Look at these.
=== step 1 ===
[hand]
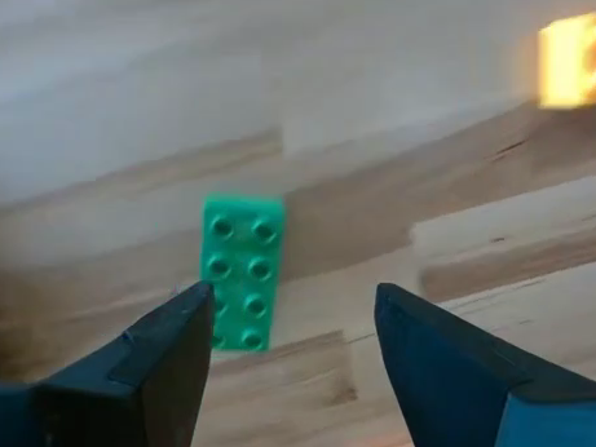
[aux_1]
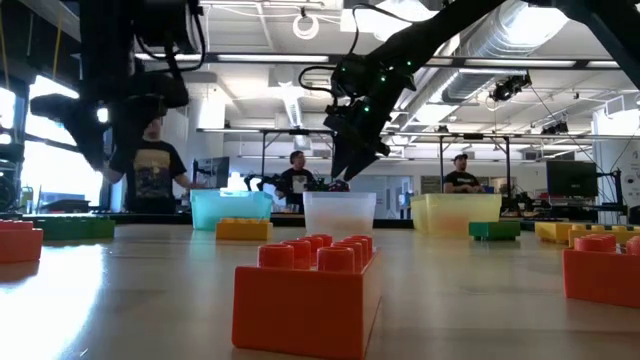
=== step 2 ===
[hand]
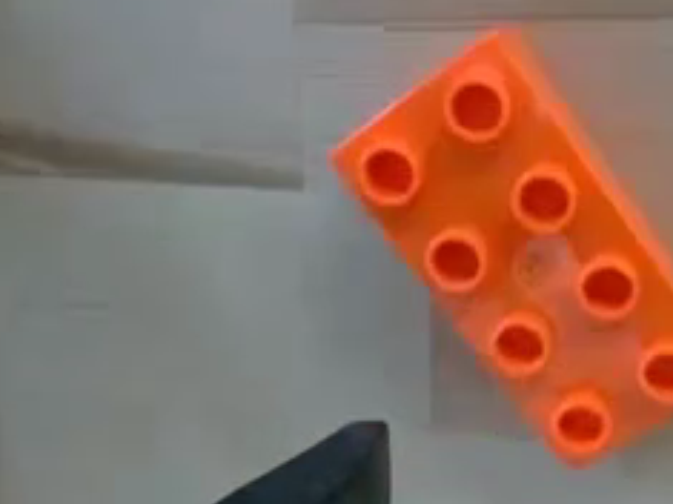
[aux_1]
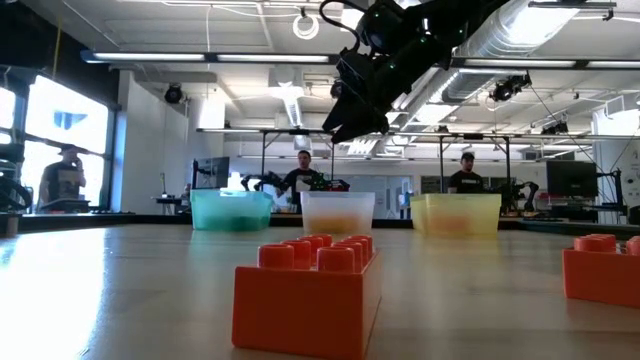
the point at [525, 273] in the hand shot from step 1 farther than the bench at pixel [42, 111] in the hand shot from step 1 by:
5.8 cm
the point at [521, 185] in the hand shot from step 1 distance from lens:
19.6 cm
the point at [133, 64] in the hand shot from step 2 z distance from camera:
17.1 cm
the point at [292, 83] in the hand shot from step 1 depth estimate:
16.6 cm
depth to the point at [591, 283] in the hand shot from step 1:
21.9 cm
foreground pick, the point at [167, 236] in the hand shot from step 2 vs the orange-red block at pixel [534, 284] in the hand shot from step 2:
the orange-red block at pixel [534, 284] in the hand shot from step 2
